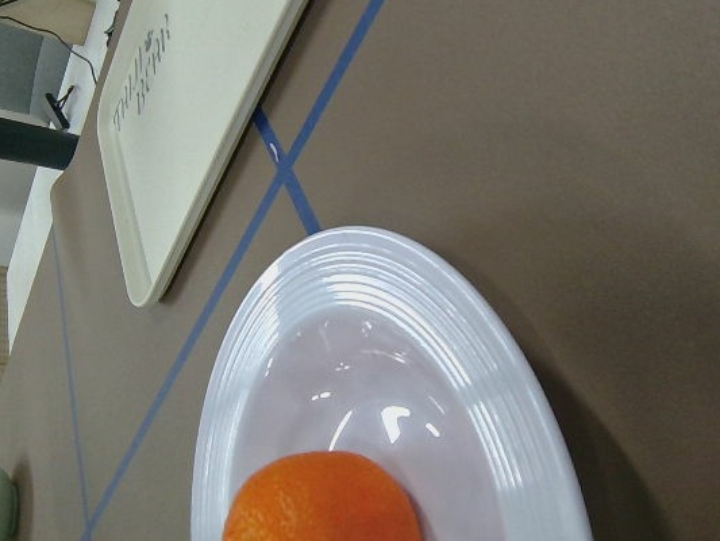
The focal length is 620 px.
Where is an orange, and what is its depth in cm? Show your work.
Position in the image: (320, 525)
Edge pixels: (226, 524), (418, 524)
Size in pixels = 418 - 226 = 192 px
Real size ~ 6.3 cm
Distance = focal length * real size / size in pixels = 620 * 6.3 / 192 = 20.3 cm
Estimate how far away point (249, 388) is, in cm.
26.8
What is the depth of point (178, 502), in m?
0.40
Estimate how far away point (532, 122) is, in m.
0.21
